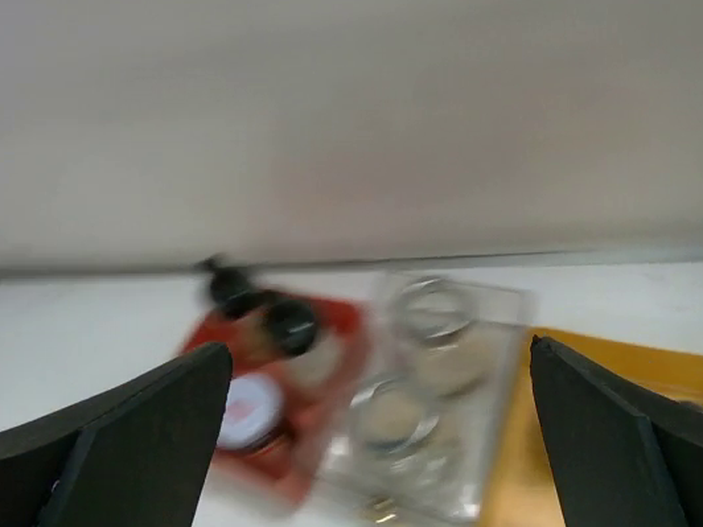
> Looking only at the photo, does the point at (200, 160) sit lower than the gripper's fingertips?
No.
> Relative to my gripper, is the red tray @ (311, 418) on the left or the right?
Left.
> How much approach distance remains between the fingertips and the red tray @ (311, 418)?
~4.8 in.
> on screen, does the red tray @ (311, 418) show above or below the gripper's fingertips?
Below.
